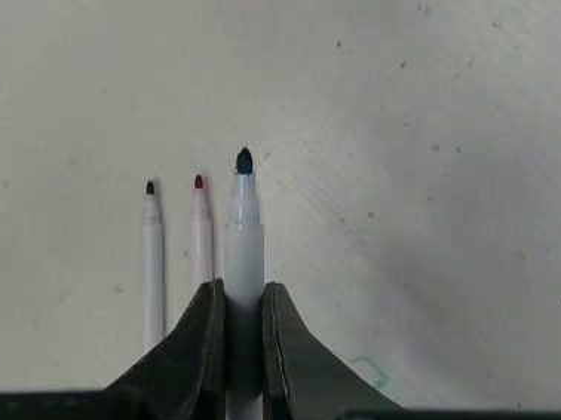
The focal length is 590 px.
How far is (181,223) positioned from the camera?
0.775 feet

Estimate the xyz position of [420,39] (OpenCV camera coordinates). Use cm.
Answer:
(4.5, -5.5, 19.0)

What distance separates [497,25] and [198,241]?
13.1cm

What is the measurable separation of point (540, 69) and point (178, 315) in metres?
0.160

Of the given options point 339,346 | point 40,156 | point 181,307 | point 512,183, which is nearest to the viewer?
point 512,183

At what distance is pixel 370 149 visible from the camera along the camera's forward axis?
0.200m

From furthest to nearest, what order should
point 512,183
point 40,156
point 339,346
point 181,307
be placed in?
point 40,156 > point 181,307 > point 339,346 > point 512,183

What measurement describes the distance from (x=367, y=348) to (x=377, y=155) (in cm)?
6.7

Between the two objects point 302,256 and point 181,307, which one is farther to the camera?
point 181,307

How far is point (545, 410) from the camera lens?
18.1cm

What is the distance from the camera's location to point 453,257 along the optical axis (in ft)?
0.623

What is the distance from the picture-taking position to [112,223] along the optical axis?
253mm

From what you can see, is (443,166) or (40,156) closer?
(443,166)

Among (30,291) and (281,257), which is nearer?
(281,257)

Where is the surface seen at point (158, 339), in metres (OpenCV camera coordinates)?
(-0.052, 0.054, 0.245)

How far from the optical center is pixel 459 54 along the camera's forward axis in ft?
0.606

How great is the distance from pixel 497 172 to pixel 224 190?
0.323 feet

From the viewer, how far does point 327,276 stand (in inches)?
8.25

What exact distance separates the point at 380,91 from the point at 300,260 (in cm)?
6.6

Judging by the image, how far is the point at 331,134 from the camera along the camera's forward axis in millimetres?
205

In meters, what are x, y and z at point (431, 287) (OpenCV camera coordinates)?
(0.049, 0.025, 0.194)

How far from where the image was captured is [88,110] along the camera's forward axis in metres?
0.255

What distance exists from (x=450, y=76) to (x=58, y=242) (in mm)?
187
